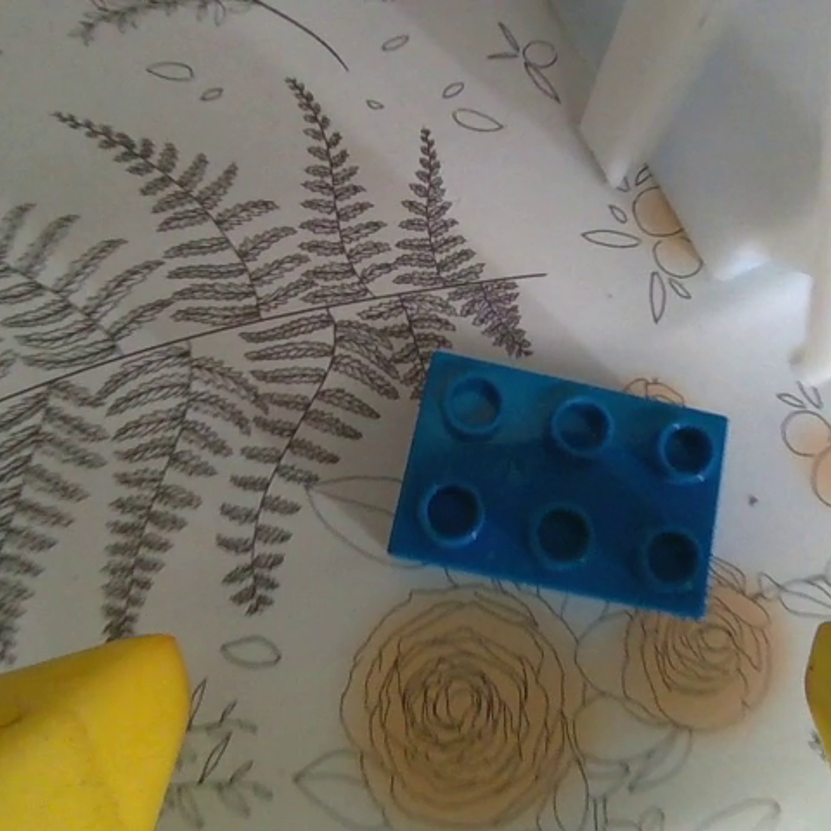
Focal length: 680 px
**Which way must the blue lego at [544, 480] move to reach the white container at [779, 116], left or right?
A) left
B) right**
B

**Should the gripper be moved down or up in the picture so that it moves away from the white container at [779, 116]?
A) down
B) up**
A

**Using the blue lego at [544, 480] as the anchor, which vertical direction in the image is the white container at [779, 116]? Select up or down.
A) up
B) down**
A

